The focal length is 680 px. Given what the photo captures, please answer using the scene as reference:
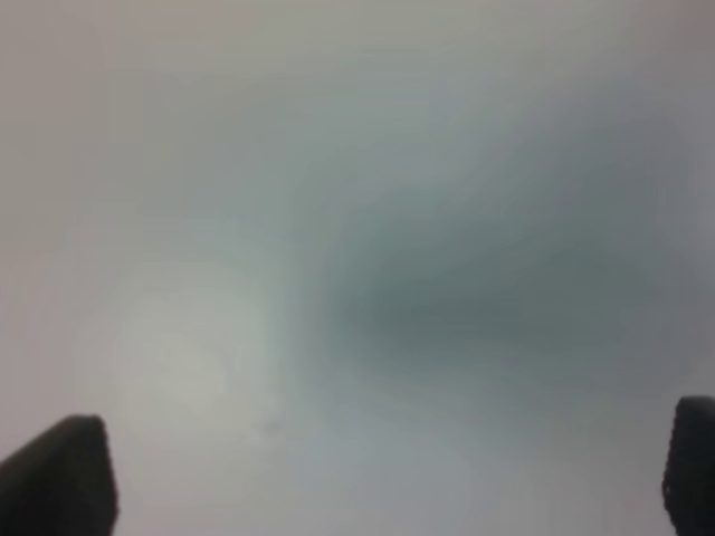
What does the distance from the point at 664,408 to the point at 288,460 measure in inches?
5.75

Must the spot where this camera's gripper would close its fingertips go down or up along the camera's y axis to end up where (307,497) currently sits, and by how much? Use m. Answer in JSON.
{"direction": "down", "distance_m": 0.059}

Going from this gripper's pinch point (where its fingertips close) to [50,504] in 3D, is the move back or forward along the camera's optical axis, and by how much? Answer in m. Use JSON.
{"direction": "back", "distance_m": 0.021}

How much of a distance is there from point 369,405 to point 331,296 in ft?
0.147

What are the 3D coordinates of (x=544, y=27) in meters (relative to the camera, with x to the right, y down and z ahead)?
(0.069, -0.091, 0.258)

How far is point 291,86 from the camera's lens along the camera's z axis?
25.9 centimetres

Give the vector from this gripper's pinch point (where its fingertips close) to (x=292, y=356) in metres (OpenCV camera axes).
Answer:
(-0.029, 0.004, 0.143)

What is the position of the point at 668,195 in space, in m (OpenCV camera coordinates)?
(0.117, -0.028, 0.261)

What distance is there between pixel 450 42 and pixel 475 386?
0.132 metres

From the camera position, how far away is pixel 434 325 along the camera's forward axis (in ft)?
0.862

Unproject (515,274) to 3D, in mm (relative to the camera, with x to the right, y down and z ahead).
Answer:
(60, 2, 262)

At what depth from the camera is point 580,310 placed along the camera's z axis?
26.3cm

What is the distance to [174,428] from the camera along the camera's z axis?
0.264 m

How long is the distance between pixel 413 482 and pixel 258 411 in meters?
0.066

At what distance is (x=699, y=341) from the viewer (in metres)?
0.263

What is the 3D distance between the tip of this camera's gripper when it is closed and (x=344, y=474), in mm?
154

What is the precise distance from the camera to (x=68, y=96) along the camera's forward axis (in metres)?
0.258

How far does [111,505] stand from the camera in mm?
120

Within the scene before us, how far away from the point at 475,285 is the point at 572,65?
0.091 m

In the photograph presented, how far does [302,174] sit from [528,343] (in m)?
0.109

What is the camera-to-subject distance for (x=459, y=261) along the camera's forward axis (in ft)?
0.859

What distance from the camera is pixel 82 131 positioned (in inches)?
10.19
